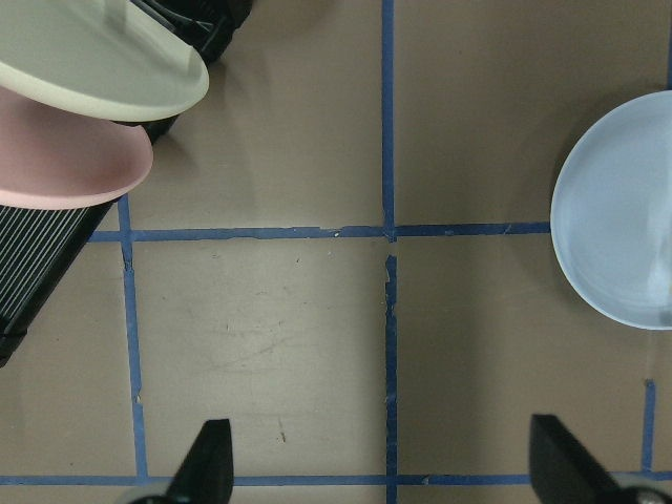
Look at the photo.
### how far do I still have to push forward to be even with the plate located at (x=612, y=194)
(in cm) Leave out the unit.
28.3

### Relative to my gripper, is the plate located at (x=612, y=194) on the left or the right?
right

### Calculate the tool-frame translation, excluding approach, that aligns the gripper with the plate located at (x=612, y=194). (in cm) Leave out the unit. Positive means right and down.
(22.8, -7.9)

